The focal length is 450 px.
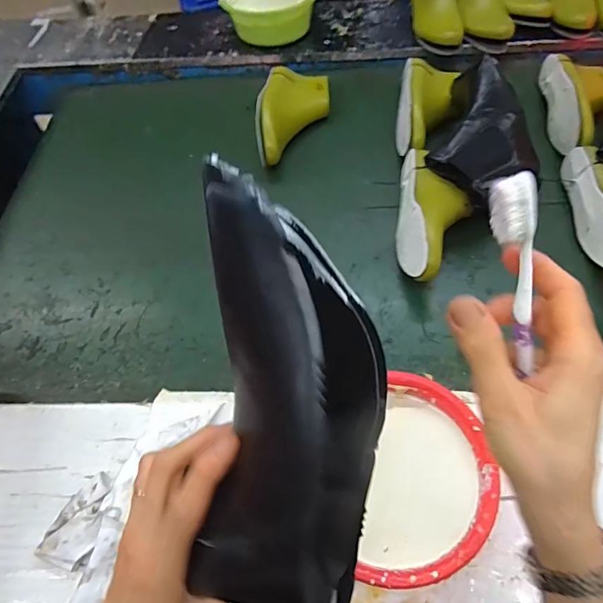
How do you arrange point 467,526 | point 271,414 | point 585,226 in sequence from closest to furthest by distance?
1. point 271,414
2. point 467,526
3. point 585,226

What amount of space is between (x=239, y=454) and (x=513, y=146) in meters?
0.644

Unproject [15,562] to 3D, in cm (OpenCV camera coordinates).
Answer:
(-29.5, 27.0, 46.0)

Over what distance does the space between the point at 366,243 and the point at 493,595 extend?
1.597 ft

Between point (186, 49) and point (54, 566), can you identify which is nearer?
point (54, 566)

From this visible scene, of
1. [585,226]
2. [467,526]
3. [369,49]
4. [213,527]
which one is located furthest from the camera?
[369,49]

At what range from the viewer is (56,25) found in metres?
1.157

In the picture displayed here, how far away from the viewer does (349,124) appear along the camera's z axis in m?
0.876

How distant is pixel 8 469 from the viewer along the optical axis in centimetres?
51.5

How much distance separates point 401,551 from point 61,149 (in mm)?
922

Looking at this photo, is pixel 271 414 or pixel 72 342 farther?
pixel 72 342

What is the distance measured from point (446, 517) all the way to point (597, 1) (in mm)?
1023

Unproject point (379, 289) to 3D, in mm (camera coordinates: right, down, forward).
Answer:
(114, -16, 645)

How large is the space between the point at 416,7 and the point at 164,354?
33.52 inches

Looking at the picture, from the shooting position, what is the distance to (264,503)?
0.681 feet

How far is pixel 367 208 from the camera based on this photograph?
0.761m

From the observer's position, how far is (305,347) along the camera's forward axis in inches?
7.94

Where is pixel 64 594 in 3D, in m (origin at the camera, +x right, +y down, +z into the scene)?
(-0.233, 0.289, 0.433)

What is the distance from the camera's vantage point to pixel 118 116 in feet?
3.184

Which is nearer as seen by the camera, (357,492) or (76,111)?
(357,492)

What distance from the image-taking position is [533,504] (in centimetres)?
22.0

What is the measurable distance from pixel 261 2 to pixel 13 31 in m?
0.578

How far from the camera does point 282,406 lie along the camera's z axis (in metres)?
0.206
